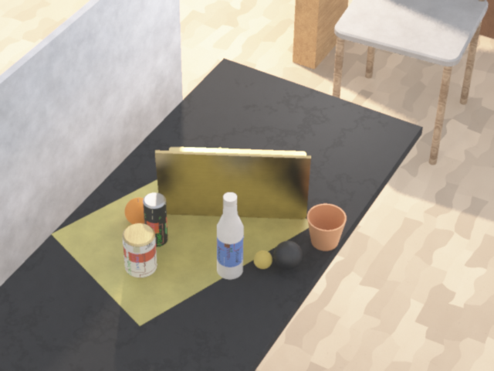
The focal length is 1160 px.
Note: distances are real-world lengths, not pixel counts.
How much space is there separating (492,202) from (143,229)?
67.96 inches

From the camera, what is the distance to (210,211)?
2.800m

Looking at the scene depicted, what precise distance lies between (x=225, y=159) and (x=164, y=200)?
6.65 inches

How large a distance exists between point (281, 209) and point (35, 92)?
2.137 ft

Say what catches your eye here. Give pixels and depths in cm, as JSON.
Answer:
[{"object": "cup", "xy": [326, 226], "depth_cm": 276.8}, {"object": "laptop", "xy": [238, 175], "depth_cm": 269.1}]

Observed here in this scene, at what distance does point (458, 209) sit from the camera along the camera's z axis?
12.935 ft

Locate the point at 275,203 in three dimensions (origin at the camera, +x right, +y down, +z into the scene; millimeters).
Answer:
(67, 43, 2767)

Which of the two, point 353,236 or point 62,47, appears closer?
point 62,47

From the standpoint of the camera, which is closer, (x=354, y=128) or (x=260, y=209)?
(x=260, y=209)

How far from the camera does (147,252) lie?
2.610 m

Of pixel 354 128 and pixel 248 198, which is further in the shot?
pixel 354 128

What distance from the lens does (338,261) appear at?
375.6 centimetres

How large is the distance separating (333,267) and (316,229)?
107.5 cm

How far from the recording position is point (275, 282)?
8.720ft

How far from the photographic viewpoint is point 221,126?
3070 mm

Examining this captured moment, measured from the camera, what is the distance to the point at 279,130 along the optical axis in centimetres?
306.1

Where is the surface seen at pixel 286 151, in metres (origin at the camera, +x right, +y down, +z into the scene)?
(0.102, -0.086, 2.977)

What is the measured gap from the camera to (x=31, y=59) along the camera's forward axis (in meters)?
2.708
